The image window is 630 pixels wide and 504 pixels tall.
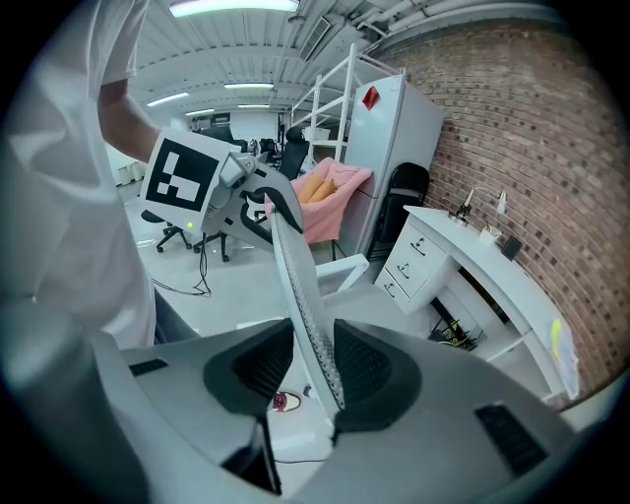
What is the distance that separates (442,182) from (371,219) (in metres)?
0.704

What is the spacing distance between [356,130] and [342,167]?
33.9 centimetres

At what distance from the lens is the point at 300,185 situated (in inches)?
50.86

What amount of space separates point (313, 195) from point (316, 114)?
149.4cm

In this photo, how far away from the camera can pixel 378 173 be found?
904 millimetres

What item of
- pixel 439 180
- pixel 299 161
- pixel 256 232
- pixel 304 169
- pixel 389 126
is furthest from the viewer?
pixel 304 169

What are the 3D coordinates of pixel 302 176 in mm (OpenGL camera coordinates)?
(-122, 670, -1341)

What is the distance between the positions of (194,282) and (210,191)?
52.74 inches

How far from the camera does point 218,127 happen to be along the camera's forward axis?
3.322 feet

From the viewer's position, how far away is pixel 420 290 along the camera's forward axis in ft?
2.468

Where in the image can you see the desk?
(481,261)

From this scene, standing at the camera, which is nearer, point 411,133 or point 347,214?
point 411,133

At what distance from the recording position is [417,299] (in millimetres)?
841

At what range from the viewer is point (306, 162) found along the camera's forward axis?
2217 mm

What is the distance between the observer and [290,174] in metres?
1.575

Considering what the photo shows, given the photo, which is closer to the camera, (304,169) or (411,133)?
(411,133)

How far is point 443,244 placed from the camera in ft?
1.957

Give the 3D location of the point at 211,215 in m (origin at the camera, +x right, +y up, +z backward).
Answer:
(-0.119, 0.036, -0.148)
